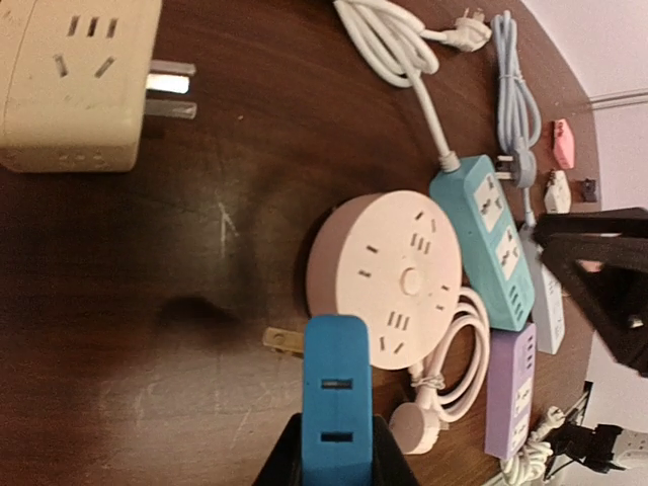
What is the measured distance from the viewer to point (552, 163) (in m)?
0.396

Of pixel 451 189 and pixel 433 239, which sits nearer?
pixel 433 239

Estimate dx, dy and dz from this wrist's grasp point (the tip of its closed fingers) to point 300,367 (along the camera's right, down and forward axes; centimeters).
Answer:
(-1.9, 0.9, 8.7)

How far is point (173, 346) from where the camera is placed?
5.57 inches

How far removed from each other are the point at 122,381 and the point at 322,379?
110 mm

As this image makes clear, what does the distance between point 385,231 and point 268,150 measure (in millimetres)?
73

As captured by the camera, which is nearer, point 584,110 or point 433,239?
point 433,239

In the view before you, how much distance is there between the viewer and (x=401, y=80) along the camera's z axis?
0.210 metres

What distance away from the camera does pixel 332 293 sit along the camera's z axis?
159mm

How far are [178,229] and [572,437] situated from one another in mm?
708

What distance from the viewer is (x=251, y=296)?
0.537ft

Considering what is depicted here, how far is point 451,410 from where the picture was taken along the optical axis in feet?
0.822

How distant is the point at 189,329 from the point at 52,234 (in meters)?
0.076

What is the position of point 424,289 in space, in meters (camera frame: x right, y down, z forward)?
(0.053, 0.020, 0.192)

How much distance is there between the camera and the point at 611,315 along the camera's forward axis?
12.4 cm

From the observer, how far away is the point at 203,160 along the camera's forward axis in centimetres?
14.7

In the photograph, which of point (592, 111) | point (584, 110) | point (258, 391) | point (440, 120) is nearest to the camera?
point (258, 391)

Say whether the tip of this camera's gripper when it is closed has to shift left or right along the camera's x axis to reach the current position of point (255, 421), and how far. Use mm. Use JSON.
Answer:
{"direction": "left", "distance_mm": 42}

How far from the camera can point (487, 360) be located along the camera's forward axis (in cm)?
27.1

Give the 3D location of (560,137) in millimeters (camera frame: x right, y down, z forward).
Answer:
(320, -164, 387)

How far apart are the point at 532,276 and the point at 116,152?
1.202ft

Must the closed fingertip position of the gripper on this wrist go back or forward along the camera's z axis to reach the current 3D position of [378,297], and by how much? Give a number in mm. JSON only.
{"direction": "forward", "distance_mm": 78}

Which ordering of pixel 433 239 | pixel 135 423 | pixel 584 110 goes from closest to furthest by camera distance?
pixel 135 423, pixel 433 239, pixel 584 110

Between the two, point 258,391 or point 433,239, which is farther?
point 433,239

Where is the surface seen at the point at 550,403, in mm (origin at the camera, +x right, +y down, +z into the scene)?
(354, 243, 441)

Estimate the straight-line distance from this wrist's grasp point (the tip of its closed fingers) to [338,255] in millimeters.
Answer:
83

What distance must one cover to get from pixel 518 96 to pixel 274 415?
355 mm
